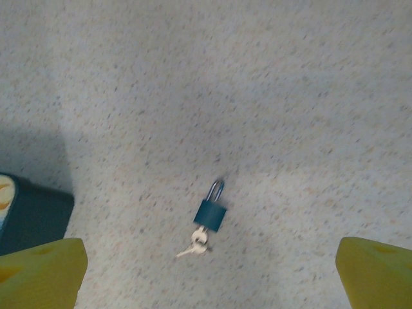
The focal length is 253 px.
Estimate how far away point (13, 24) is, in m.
0.343
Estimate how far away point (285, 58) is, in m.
0.287
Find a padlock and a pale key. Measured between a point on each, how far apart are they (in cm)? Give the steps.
Padlock: at (210, 214), depth ≈ 23.2 cm
Pale key: at (201, 237), depth ≈ 23.7 cm
Difference in the image plane ≈ 2.4 cm
Depth difference = 23.7 − 23.2 = 0.5 cm
Total distance = √(difference in the image plane² + depth difference²) = √(2.4² + 0.5²) = 2.5 cm
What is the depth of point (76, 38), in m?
0.325
